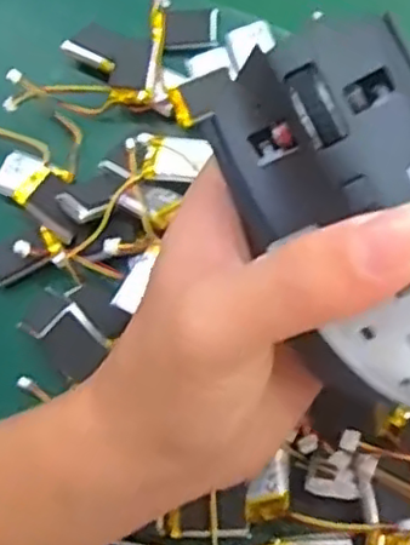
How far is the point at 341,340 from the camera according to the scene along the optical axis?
0.645ft

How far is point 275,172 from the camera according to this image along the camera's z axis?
0.192m

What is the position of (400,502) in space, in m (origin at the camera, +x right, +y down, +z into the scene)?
(0.070, 0.081, 0.275)

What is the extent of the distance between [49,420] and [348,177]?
0.117 meters

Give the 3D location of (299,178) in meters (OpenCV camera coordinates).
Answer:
(0.024, -0.024, 0.188)

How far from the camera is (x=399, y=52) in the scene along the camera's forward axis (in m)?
0.186

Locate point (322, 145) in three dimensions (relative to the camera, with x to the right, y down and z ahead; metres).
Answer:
(0.029, -0.031, 0.184)

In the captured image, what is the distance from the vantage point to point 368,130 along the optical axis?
0.606ft

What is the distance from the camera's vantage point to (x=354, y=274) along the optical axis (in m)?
0.170

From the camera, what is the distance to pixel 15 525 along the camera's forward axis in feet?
0.779

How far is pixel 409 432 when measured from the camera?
0.289 metres

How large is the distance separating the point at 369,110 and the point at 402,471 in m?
0.148

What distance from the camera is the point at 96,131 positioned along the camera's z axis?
37.7 centimetres

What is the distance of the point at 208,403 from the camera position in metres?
0.197
